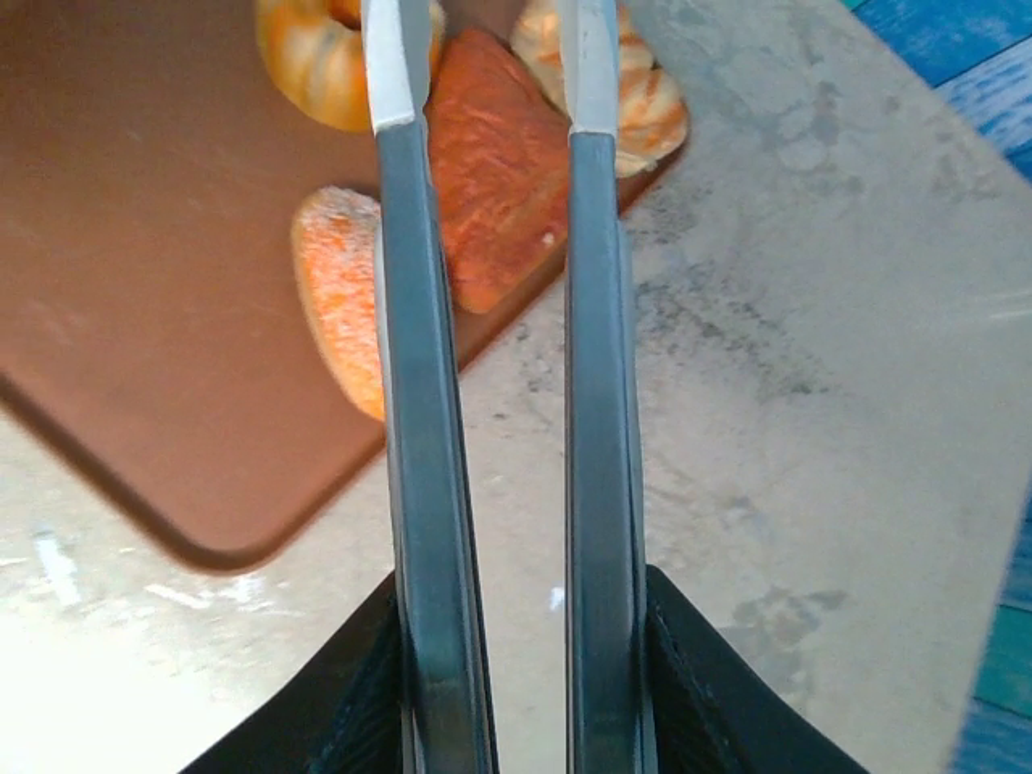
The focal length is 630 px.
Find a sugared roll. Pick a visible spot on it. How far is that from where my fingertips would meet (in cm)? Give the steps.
Where the fingertips would meet: pixel (526, 598), depth: about 9.6 cm
Sugared roll: pixel (336, 299), depth: about 27.3 cm
Ahead = object depth - fingertip depth = 27.3 - 9.6 = 17.7 cm
Right of the fingertips: about -7.9 cm
Down from the fingertips: about -6.9 cm
Distance = sqrt(ahead^2 + right^2 + down^2) = sqrt(17.7^2 + (-7.9)^2 + (-6.9)^2) = 20.6 cm
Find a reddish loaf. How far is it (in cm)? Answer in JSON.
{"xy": [500, 194], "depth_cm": 31.0}
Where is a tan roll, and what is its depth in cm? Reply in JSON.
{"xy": [653, 97], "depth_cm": 34.3}
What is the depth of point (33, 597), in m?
0.27
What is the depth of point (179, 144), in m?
0.30
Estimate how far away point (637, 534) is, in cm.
8.3
